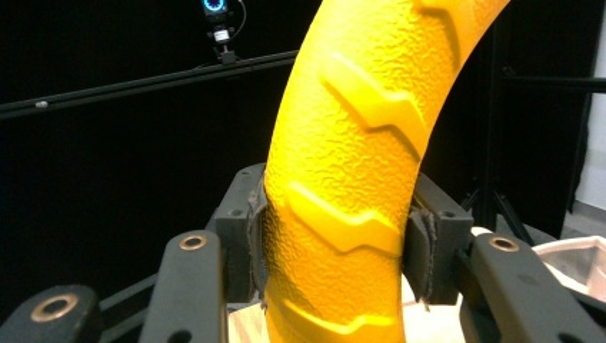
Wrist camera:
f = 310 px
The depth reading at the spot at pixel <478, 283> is 3 in.
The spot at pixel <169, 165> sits 43 in from the camera.
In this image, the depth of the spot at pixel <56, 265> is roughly 43 in.
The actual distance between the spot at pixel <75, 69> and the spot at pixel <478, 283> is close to 45 in.
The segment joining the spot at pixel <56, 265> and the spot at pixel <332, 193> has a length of 54 in.
